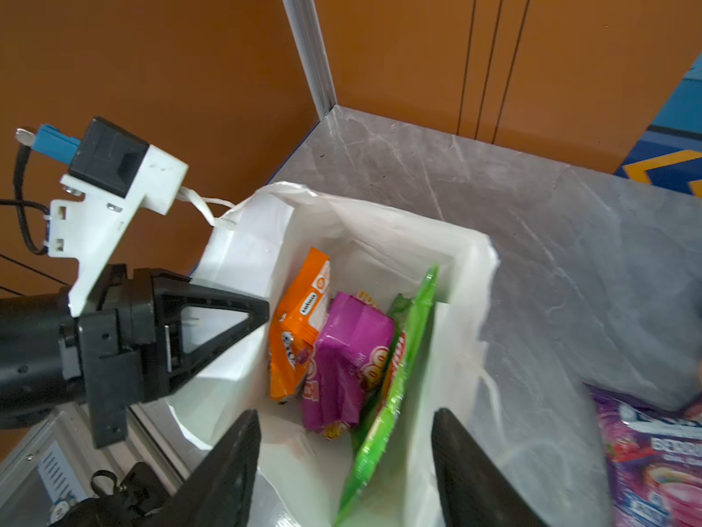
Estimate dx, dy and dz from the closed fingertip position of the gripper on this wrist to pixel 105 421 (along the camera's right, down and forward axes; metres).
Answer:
(-0.113, 0.022, 0.044)

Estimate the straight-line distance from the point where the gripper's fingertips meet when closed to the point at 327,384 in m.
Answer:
0.176

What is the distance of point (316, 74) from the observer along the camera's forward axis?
0.685 metres

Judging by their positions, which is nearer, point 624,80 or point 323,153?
point 624,80

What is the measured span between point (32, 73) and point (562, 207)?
749 millimetres

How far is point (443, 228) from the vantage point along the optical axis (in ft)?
0.744

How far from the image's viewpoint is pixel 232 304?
0.202 meters

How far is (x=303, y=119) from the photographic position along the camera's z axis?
72.2 cm

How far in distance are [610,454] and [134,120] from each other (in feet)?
2.390

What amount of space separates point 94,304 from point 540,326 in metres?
0.475

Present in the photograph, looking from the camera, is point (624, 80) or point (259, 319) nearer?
point (259, 319)

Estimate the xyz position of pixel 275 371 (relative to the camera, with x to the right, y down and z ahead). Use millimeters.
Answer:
(-64, 85, 251)

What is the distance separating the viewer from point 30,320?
0.474 feet

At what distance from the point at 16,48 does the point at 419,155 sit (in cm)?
59.0

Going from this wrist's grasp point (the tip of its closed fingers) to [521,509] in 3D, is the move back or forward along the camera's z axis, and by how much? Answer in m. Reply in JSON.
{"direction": "back", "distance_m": 0.036}

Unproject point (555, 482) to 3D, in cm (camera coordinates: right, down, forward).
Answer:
(22.7, 22.8, 34.0)

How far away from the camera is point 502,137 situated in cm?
57.5

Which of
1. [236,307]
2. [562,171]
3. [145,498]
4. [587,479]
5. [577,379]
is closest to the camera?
[236,307]

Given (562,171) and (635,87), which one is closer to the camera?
(635,87)

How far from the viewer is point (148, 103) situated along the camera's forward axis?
44.5cm

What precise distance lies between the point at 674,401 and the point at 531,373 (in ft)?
0.475

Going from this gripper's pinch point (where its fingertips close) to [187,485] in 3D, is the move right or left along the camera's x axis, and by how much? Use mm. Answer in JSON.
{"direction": "left", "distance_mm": 33}

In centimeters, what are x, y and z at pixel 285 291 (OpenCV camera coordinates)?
(-5.6, 2.2, 25.1)

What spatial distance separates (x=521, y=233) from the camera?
1.579 feet

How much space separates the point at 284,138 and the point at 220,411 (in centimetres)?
62.2

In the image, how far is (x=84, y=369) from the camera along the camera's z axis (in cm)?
13.3

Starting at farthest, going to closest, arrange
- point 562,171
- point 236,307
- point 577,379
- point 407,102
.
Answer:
point 407,102, point 562,171, point 577,379, point 236,307
